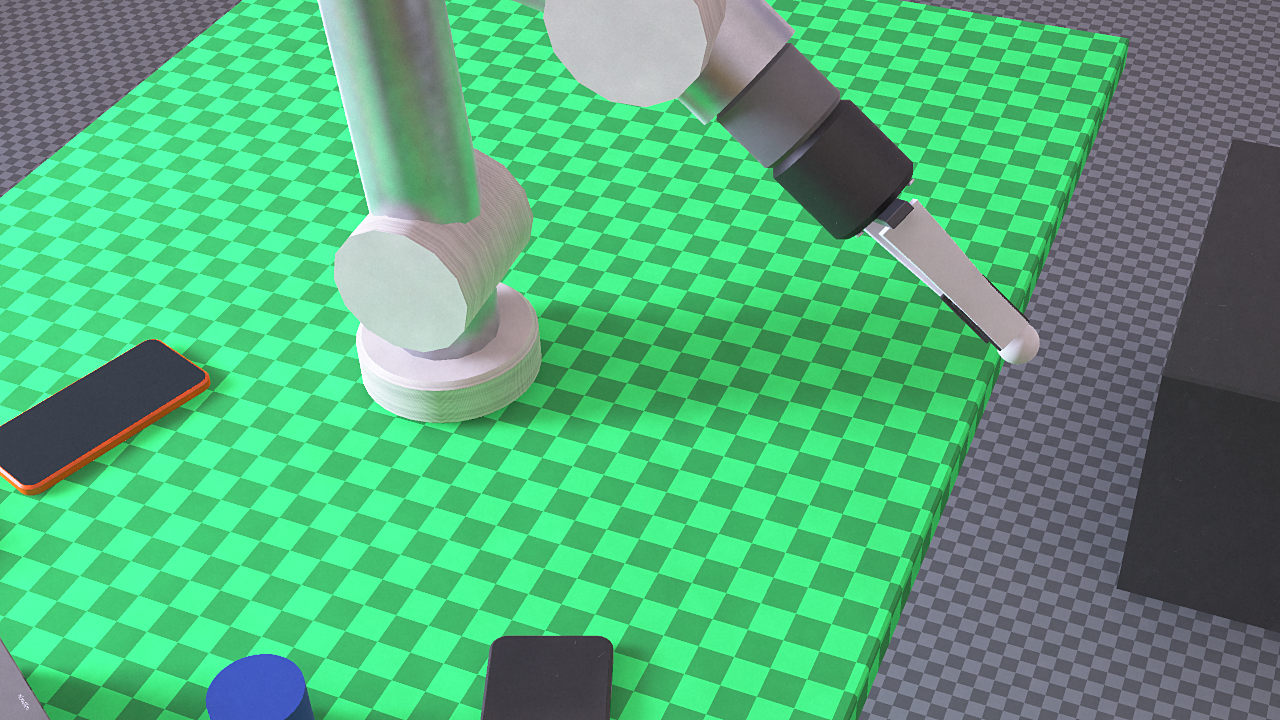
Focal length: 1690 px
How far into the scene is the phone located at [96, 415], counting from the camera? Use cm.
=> 109
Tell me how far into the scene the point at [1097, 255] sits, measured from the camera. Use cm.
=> 262
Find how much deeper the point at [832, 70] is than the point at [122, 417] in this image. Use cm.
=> 31
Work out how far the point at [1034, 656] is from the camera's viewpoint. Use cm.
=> 202
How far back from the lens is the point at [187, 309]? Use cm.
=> 119
